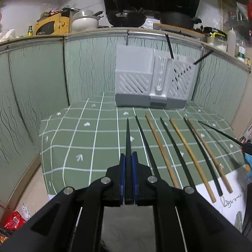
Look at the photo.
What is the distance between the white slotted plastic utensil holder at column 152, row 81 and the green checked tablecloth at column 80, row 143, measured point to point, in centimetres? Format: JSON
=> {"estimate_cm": 25.3}
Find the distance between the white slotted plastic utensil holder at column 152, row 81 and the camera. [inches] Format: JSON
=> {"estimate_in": 12.7}
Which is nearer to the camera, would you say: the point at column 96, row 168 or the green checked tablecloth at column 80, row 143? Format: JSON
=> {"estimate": "point at column 96, row 168"}
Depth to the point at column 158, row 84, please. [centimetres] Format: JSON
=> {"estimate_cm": 32.8}
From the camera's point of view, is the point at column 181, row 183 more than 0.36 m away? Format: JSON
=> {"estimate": false}
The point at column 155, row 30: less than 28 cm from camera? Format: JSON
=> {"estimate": false}
